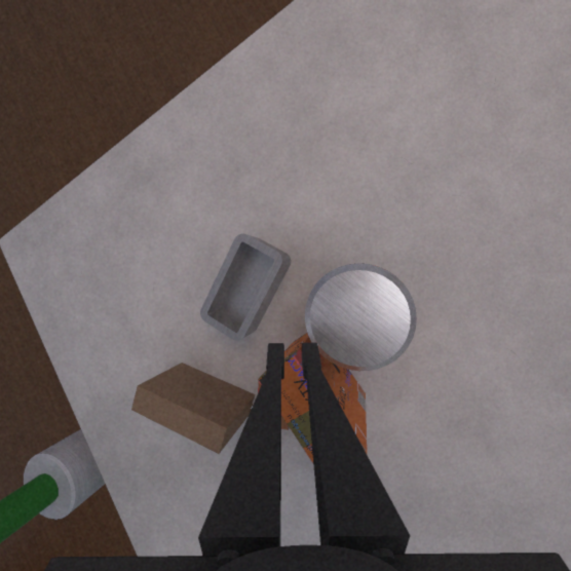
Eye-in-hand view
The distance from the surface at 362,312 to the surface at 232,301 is 17.8 cm.
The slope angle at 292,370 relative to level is 0 degrees.
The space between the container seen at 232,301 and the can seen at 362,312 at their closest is 4.6 cm.
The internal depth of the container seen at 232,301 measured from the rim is 2.7 cm.
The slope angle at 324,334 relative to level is 0 degrees.
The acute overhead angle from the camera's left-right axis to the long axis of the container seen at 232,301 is 62 degrees.
